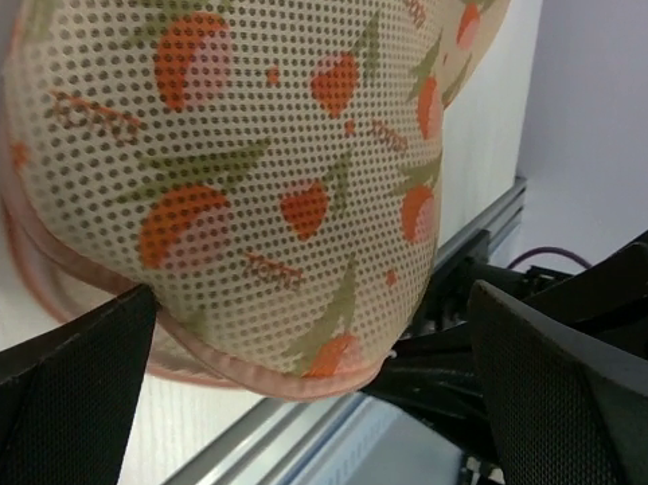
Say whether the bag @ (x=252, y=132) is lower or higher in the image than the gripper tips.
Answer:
The bag @ (x=252, y=132) is higher in the image.
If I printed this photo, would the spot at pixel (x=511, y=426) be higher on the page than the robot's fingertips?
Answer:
No.
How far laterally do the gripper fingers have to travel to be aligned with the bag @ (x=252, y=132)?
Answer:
1.6 centimetres left or so.
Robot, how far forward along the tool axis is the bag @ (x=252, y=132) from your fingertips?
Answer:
4.0 centimetres ahead.
